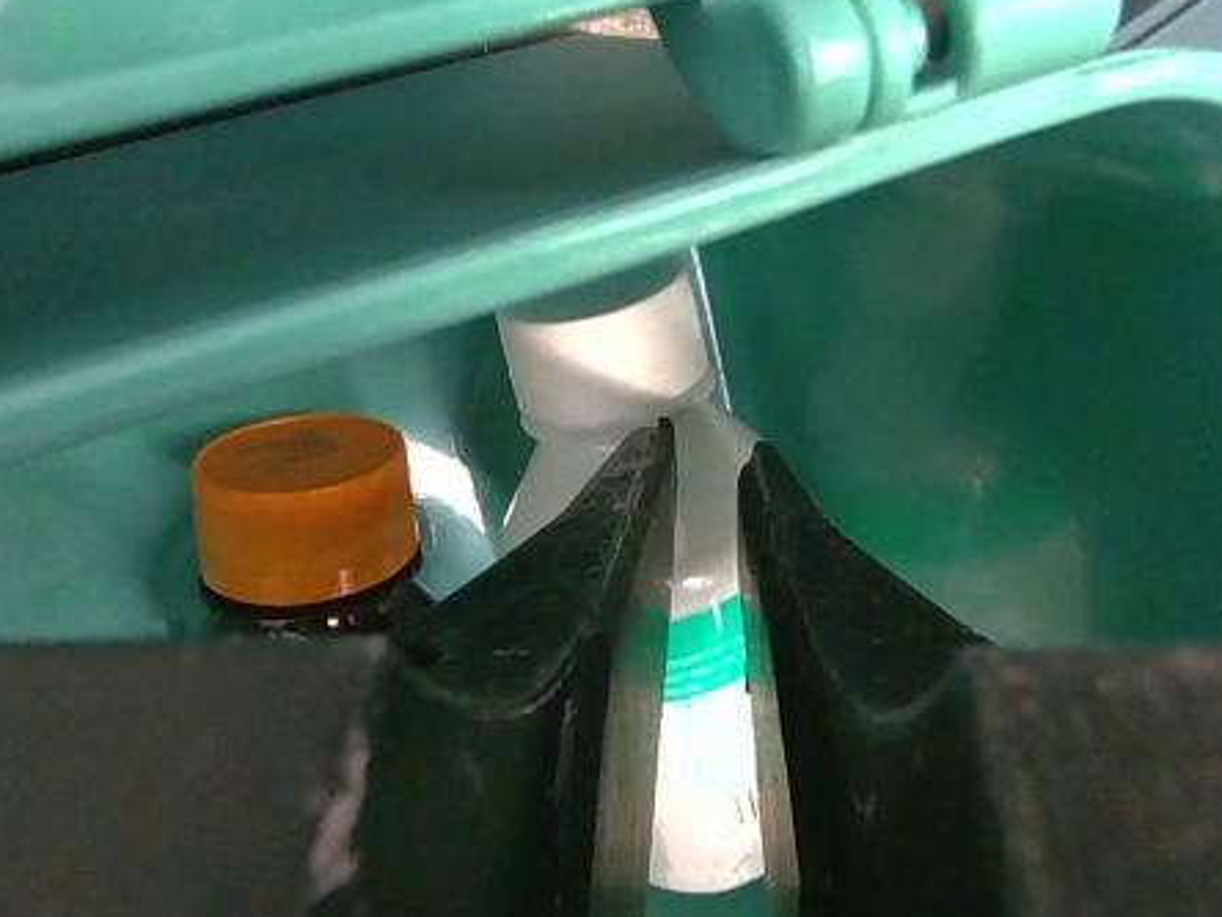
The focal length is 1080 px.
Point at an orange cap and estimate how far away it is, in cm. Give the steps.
Location: (304, 497)
Opposite edges: (197, 525), (410, 494)
Span in pixels = √((410 − 197)² + (525 − 494)²) = 215 px
Real span ≈ 2.6 cm
Depth = focal length × real span ÷ span in pixels = 1080 × 2.6 ÷ 215 = 13.1 cm
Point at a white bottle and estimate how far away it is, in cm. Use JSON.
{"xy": [598, 378], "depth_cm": 15.7}
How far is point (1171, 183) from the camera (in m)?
0.08
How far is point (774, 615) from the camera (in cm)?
8.5
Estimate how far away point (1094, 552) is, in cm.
11.1
